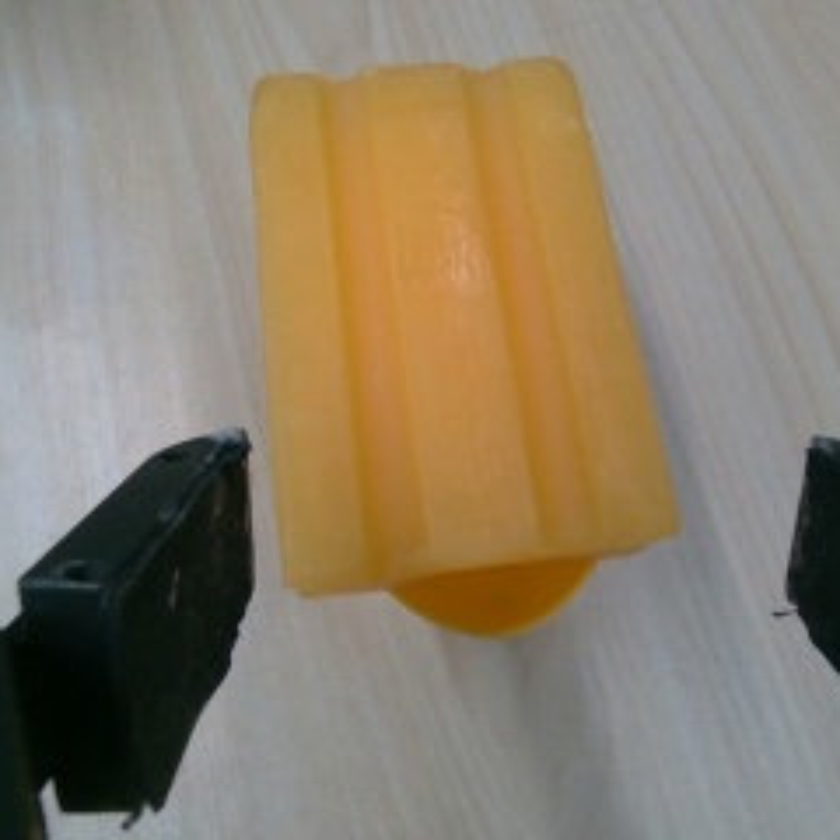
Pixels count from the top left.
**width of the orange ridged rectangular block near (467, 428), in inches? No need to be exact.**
Approx. 3 in

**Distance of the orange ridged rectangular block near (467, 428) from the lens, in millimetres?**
Approx. 137 mm

